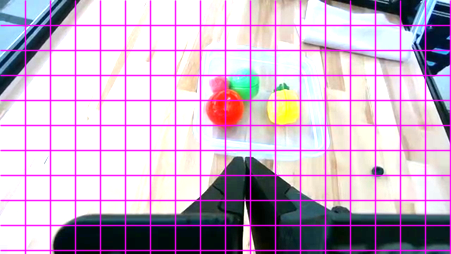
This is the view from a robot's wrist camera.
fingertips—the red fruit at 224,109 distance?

around 8.7 inches

